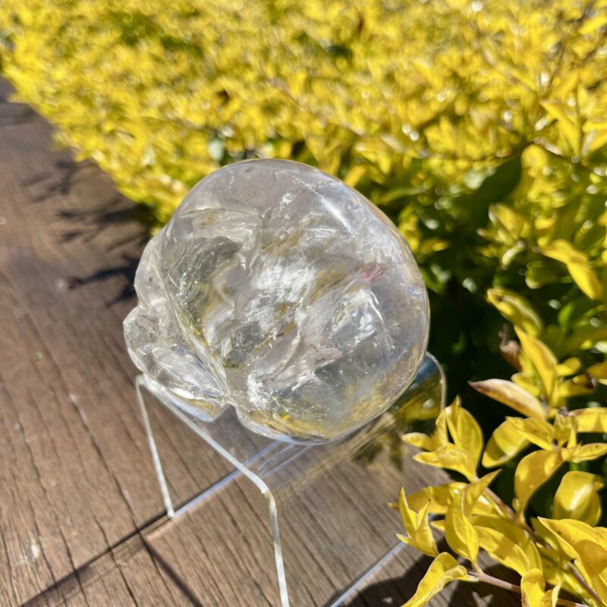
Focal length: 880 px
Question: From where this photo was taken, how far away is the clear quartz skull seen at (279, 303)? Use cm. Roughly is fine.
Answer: ~30 centimeters

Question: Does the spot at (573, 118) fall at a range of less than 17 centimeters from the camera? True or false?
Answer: False

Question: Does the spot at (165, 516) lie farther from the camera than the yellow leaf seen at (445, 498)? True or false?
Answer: True

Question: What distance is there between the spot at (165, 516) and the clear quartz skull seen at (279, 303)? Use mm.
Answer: ~141 millimeters

